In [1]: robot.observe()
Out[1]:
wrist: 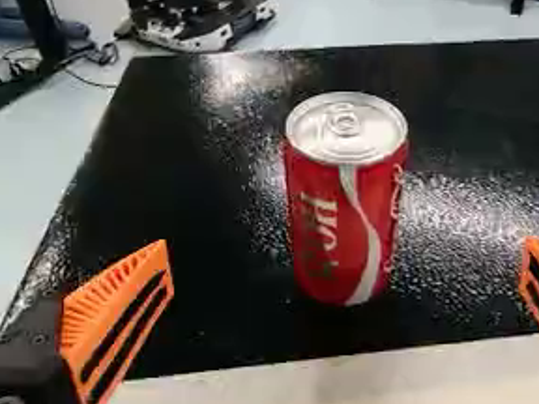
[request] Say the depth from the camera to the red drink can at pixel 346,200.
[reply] About 19.3 cm from the camera.
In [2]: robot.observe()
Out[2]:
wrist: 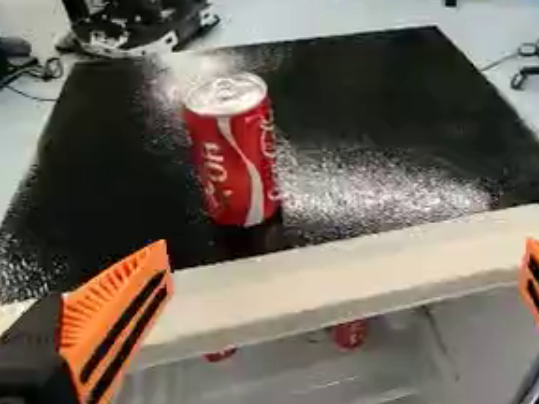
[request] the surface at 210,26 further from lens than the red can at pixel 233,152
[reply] Yes
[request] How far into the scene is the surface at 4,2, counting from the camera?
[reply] About 297.1 cm.
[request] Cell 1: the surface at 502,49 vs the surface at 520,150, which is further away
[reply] The farther one is the surface at 502,49.
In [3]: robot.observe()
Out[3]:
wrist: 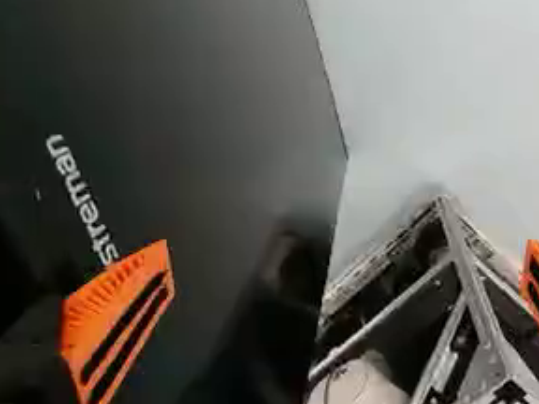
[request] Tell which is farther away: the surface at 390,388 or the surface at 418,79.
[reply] My answer is the surface at 418,79.
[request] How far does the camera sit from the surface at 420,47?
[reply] It's about 79.0 cm away.
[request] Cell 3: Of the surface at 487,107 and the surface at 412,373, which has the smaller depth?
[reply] The surface at 412,373, it seems.
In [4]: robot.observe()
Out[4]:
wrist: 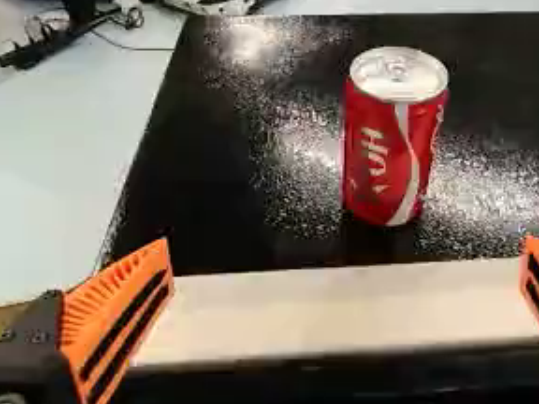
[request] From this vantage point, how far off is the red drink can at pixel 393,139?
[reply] The red drink can at pixel 393,139 sits about 23.6 cm away.
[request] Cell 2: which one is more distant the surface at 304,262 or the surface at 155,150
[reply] the surface at 155,150
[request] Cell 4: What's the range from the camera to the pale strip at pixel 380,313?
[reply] Depth: 25.5 cm.
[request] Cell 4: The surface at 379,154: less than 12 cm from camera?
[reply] No
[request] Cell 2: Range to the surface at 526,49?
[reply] Looks like 204.8 cm.
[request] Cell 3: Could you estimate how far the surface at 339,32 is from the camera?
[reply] That's 81.8 cm.
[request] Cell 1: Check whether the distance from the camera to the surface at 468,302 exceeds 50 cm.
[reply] No
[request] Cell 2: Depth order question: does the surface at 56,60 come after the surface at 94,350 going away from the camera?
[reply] Yes
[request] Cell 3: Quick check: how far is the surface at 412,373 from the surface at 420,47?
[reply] That's roughly 56.1 cm.
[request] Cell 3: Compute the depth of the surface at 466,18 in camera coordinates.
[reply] It's roughly 74.6 cm from the lens.
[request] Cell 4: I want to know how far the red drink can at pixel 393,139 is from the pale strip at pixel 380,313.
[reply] Roughly 9.9 cm.
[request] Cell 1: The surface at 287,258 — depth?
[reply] 27.8 cm or so.
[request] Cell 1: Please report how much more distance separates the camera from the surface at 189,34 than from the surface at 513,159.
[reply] Close to 175.5 cm.
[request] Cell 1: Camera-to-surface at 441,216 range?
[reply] Depth: 28.7 cm.
